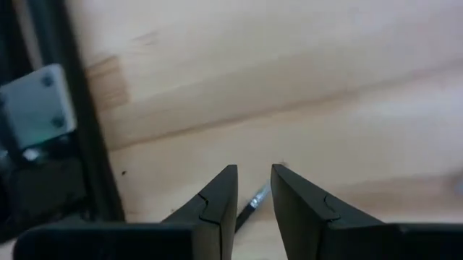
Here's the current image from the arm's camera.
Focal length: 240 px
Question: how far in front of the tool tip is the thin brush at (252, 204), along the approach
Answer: about 4 centimetres

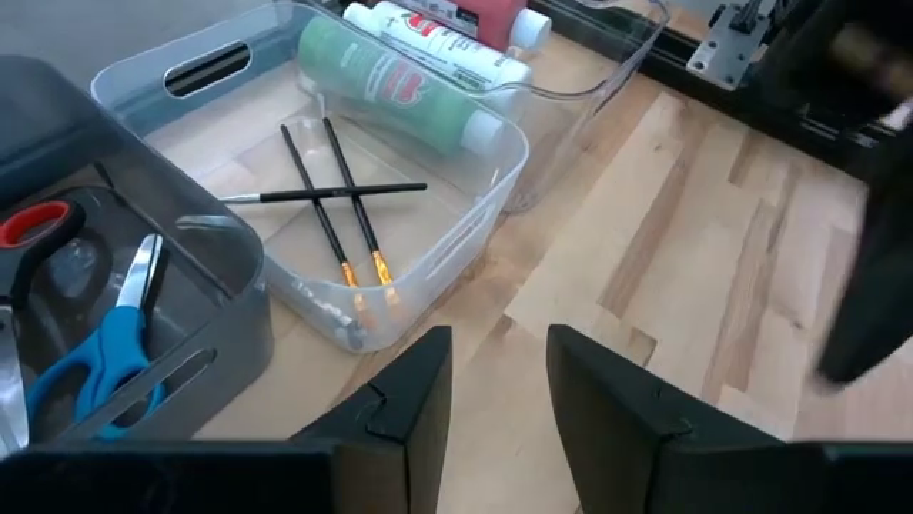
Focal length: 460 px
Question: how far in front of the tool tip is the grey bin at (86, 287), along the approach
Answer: about 13 centimetres

